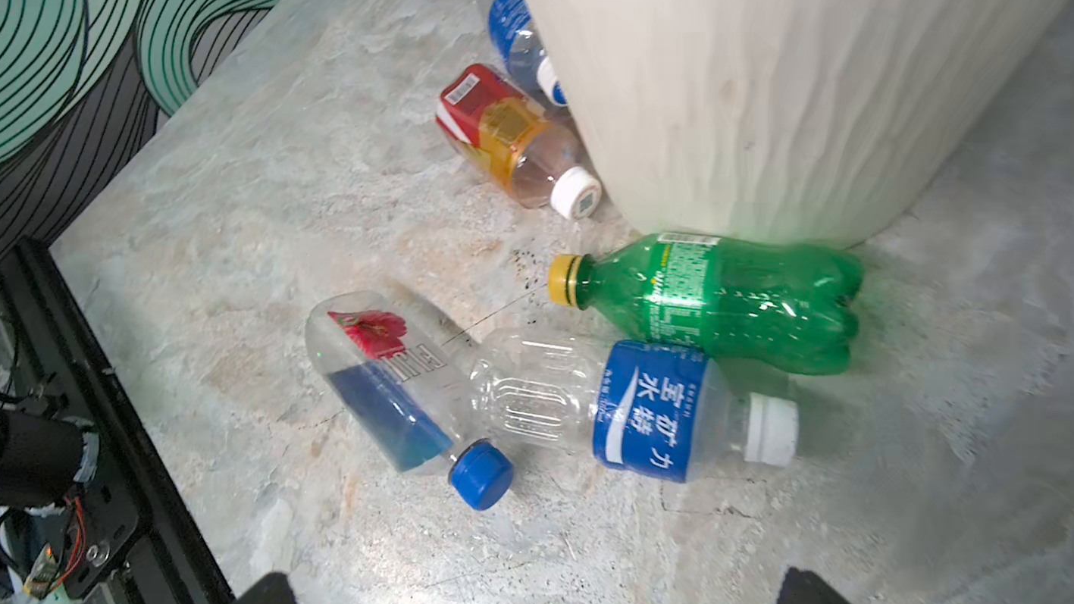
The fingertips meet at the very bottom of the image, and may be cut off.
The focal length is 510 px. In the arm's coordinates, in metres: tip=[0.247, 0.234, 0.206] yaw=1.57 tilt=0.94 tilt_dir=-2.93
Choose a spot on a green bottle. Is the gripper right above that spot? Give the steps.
Green bottle: at (729, 302)
Where the gripper would land: (635, 577)
Gap right in the image ≈ 0.063 m
Gap up in the image ≈ 0.115 m
Image right, in the arm's axes = (cos(yaw), sin(yaw)) = (cos(1.57), sin(1.57)) = (0.001, 1.000)
Image up, in the arm's axes = (-sin(yaw), cos(yaw)) = (-1.000, 0.001)
Move = gap right × image right + gap up × image up = 0.063 × (0.001, 1.000) + 0.115 × (-1.000, 0.001) = (-0.115, 0.063) m
New position = tip + move = (0.247, 0.234) + (-0.115, 0.063) = (0.132, 0.297) m
Distance to move = √((-0.115)² + 0.063²) = 0.131 m
Lined up (within 0.02 m)? 0.131 ≥ 0.02, so no
